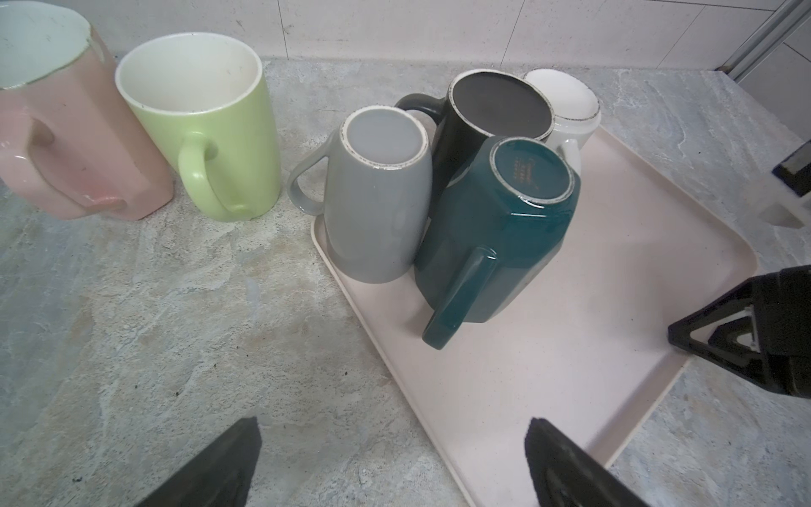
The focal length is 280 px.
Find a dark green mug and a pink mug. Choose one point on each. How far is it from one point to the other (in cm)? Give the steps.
Dark green mug: pixel (508, 201), depth: about 14.2 cm
Pink mug: pixel (83, 162), depth: about 17.9 cm
Gap in the image plane: about 25.5 cm
Depth gap = 17.9 - 14.2 = 3.7 cm
Distance = sqrt(gap in the image plane^2 + depth gap^2) = sqrt(25.5^2 + 3.7^2) = 25.8 cm
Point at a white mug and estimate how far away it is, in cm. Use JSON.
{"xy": [572, 99], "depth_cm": 24.4}
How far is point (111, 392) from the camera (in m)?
0.18
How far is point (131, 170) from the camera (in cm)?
20.2
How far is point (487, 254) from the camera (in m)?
0.16
